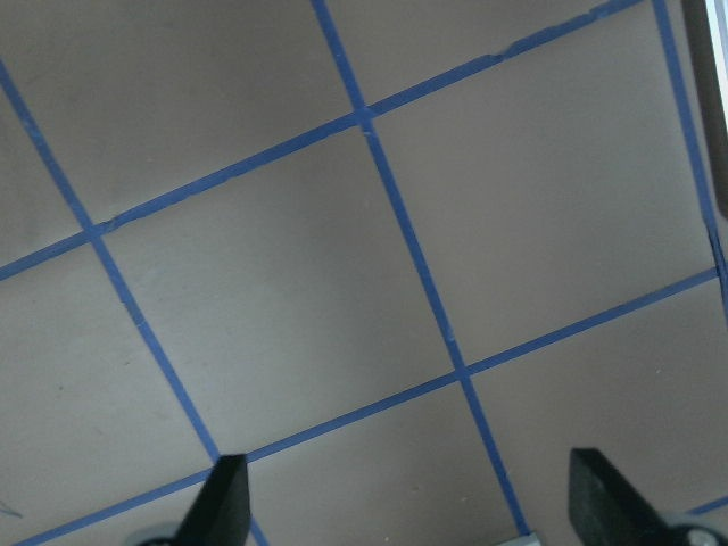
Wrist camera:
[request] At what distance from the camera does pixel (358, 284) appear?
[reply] I'd say 45.0 centimeters.
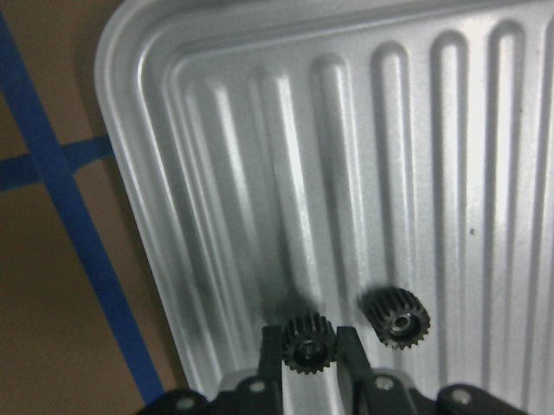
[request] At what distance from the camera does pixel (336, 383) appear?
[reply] I'd say 11.4 centimeters.
